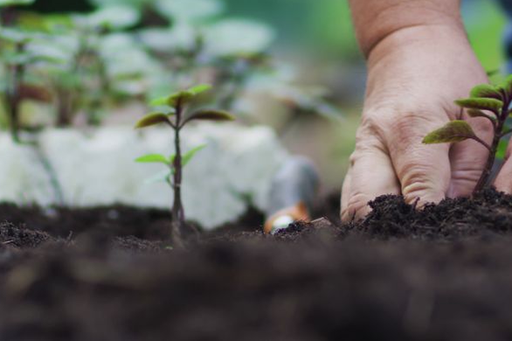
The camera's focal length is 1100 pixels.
<question>What's the real length of the young seedling at pixel (178, 157), longest dimension? I need it in m.</question>
<answer>I'd guess 0.088 metres.</answer>
<question>Tell me the distance from the camera to the young seedling at pixel (178, 157). I need it in m.</question>
<answer>0.638 metres, roughly.</answer>
